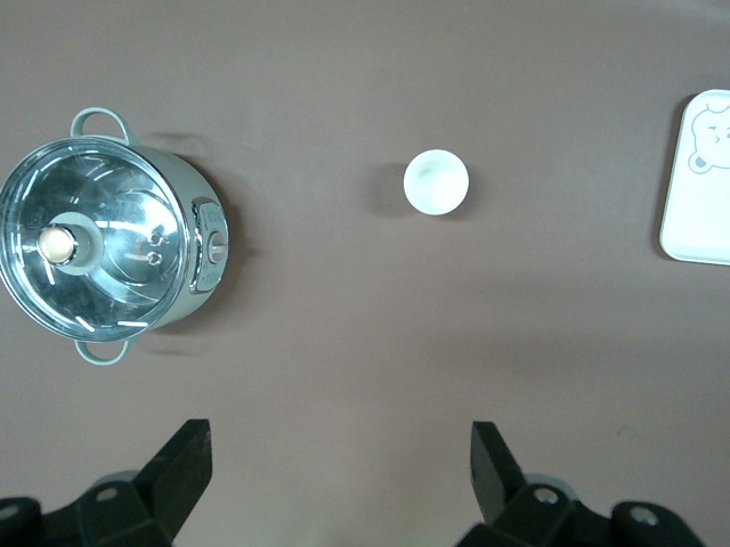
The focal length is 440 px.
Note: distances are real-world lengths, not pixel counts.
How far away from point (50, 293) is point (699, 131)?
0.854 meters

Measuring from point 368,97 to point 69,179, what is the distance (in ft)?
1.289

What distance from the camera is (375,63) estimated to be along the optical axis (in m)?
0.595

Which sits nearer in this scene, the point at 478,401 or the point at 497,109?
the point at 497,109

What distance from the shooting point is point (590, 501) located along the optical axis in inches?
25.81

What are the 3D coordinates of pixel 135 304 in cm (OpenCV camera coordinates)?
(-31.1, 3.5, 58.7)

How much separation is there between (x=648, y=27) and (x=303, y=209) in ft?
1.673

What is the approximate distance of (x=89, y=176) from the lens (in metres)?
0.544

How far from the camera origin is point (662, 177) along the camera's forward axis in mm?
589

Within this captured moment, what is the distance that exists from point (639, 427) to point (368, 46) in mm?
661

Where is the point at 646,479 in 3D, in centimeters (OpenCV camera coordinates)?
(40.9, 29.6, 64.5)

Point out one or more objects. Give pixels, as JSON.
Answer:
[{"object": "pot", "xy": [108, 245]}]

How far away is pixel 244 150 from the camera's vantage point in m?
0.622

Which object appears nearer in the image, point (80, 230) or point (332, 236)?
point (80, 230)

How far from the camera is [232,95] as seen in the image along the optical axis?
0.613m

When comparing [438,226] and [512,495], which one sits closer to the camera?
[512,495]

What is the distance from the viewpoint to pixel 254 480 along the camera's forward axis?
27.10 inches

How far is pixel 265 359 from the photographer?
661mm
